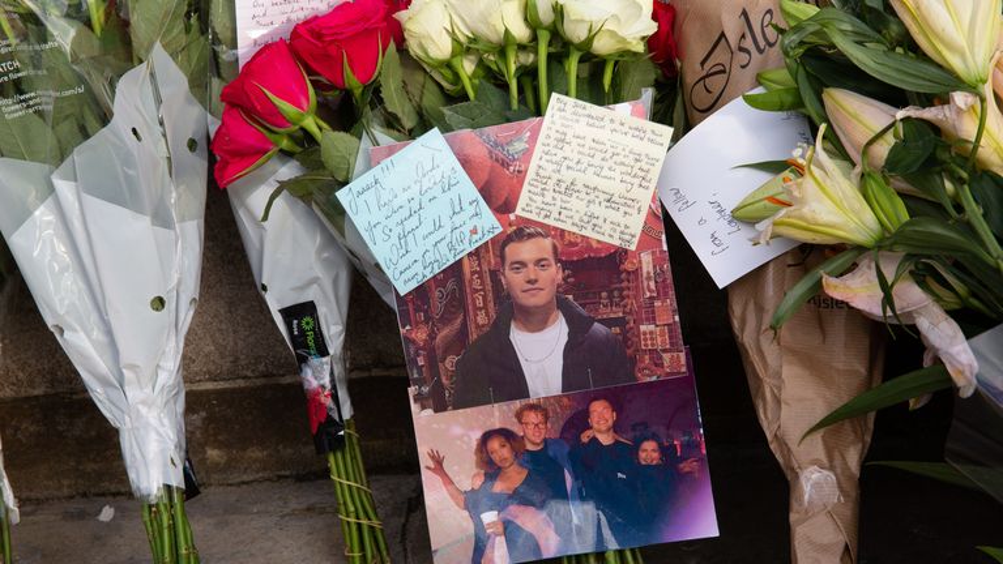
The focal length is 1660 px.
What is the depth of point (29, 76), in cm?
112.7
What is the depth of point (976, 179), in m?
0.96
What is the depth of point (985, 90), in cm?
94.5
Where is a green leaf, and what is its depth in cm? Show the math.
Pixel: (888, 394)
Endpoints: (801, 436), (946, 372)
Size in the image = √((946 − 801)² + (436 − 372)²) = 158 px
Real size ≈ 9.6 cm
Distance = focal length × real size / size in the image = 1660 × 9.6 / 158 = 100.9 cm
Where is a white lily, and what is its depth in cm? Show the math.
Pixel: (908, 313)
Endpoints: (853, 270), (977, 371)
Size in the image = √((977 − 853)² + (371 − 270)²) = 160 px
Real size ≈ 9.4 cm
Distance = focal length × real size / size in the image = 1660 × 9.4 / 160 = 97.5 cm
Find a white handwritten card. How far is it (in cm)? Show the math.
Pixel: (726, 184)
Endpoints: (707, 270), (747, 105)
Size in the image = √((747 − 707)² + (270 − 105)²) = 170 px
Real size ≈ 11.2 cm
Distance = focal length × real size / size in the image = 1660 × 11.2 / 170 = 109.4 cm
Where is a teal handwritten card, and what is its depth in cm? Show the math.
Pixel: (418, 212)
Endpoints: (401, 150), (436, 273)
Size in the image = √((436 − 401)² + (273 − 150)²) = 128 px
Real size ≈ 8.4 cm
Distance = focal length × real size / size in the image = 1660 × 8.4 / 128 = 108.9 cm
